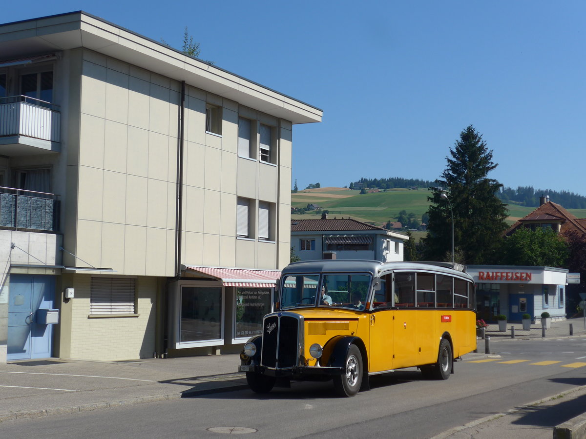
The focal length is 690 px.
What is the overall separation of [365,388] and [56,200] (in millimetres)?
10392

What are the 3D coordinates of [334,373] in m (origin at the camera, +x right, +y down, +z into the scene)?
(0.77, 2.90, 12.89)

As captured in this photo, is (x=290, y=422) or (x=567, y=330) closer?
(x=290, y=422)

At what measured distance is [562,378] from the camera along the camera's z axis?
18.6 meters

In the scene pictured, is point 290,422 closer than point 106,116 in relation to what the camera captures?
Yes

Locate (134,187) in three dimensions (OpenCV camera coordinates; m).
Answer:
(-4.88, -1.00, 21.11)

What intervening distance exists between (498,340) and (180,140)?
1060 inches

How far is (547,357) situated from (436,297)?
1321 cm

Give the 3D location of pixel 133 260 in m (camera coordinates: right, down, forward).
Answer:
(-4.87, 1.26, 21.00)

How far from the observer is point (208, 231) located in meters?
24.2

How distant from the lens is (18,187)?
20.5 metres

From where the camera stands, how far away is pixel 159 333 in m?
22.3

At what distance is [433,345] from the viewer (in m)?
17.0

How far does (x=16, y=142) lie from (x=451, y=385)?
12967mm

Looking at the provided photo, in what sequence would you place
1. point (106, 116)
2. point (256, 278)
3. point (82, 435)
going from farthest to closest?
1. point (256, 278)
2. point (106, 116)
3. point (82, 435)

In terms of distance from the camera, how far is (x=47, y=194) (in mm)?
19078

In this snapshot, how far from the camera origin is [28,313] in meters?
18.1

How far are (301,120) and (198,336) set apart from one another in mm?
10650

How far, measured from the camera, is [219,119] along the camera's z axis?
82.2 ft

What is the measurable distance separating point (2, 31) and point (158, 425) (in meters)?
14.3

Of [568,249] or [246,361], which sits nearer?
[246,361]

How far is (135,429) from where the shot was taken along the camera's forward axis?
9547mm

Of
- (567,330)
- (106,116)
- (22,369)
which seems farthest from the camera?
(567,330)
